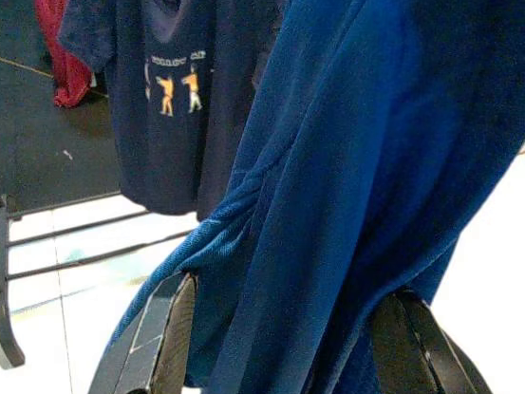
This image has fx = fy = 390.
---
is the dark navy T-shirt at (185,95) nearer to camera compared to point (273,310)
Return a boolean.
False

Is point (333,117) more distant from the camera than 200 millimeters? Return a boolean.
False

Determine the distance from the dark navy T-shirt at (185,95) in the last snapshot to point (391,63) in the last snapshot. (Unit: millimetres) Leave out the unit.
687

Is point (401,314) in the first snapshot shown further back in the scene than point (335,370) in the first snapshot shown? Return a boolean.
False

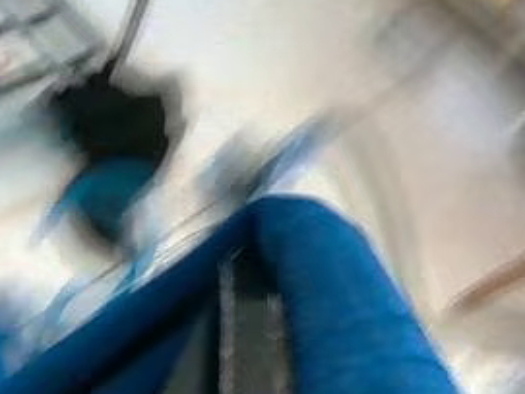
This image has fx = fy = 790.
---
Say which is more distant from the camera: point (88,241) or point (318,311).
point (88,241)

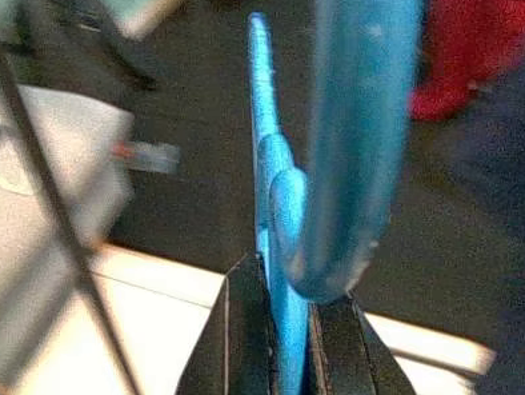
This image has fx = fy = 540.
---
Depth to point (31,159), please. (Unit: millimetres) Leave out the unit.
373

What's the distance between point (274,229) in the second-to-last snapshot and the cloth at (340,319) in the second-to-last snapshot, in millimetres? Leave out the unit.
22

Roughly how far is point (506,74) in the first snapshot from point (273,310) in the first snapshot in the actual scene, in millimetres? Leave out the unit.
73

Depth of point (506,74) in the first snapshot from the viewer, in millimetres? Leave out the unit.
75

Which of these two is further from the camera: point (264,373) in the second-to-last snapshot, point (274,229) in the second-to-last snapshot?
point (274,229) in the second-to-last snapshot

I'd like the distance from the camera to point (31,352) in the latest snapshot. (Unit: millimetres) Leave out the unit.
1014

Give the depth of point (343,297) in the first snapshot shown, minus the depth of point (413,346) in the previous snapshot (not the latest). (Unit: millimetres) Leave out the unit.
21

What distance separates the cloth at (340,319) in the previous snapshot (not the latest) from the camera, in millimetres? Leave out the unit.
83

